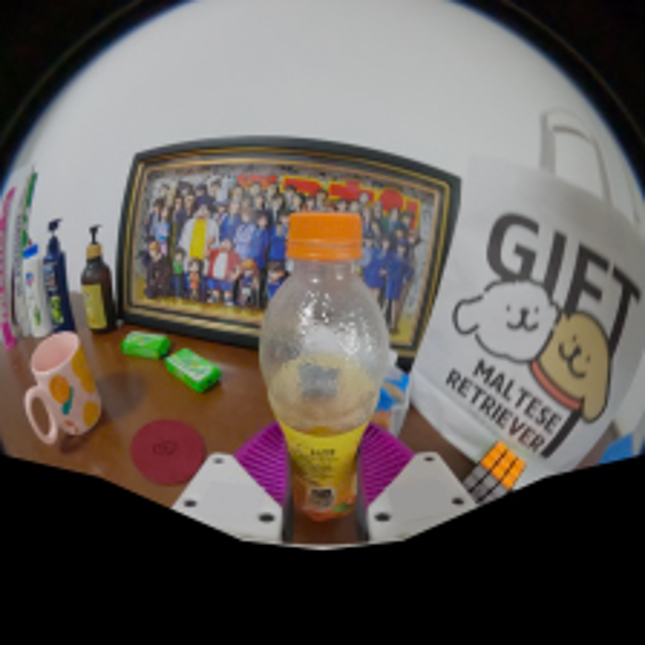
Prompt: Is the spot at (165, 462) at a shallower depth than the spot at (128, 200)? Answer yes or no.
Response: yes

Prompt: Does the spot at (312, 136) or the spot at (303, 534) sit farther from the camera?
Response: spot at (312, 136)

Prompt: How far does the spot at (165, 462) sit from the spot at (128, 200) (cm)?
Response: 45.1

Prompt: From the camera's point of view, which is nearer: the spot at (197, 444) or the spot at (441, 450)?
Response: spot at (197, 444)

